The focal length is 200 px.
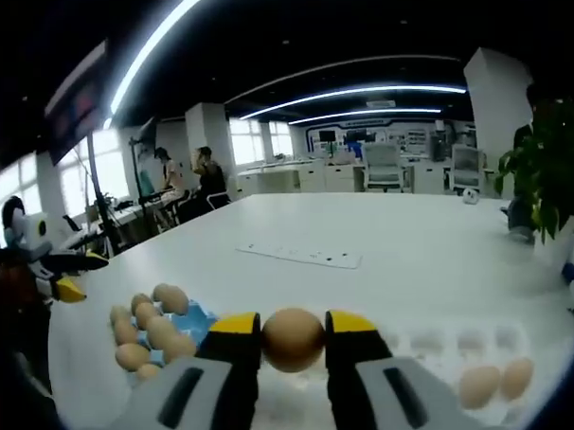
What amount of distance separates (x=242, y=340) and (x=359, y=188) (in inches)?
103.13

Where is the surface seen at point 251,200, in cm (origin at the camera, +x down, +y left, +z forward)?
(-7.9, 19.1, 105.8)

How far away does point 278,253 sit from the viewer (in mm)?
425

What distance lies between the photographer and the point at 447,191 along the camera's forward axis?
1.763 meters

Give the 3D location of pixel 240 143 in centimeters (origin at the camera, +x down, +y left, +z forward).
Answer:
(-208.1, 136.9, 541.9)

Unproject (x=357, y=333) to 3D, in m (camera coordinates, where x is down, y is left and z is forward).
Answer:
(0.054, -0.031, 0.074)

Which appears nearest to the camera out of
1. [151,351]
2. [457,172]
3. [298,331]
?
[298,331]

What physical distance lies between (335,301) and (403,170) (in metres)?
2.362

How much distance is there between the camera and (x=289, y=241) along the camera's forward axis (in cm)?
47.7

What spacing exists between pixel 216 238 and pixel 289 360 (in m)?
0.532

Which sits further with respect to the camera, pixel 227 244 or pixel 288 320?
pixel 227 244

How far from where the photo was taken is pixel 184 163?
430.8cm

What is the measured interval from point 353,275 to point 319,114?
6.457 meters

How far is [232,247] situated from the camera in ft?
1.604

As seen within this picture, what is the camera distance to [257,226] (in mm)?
623

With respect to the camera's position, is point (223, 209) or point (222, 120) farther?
point (222, 120)

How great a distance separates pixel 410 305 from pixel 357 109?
6.366 metres

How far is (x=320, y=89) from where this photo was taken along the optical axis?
4.063 meters

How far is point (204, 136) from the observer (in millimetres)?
3710

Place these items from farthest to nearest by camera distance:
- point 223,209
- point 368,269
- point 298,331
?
point 223,209 > point 368,269 > point 298,331

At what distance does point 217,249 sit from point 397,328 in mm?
440

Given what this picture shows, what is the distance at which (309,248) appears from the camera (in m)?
0.428

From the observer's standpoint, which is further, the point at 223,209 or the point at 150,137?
the point at 150,137
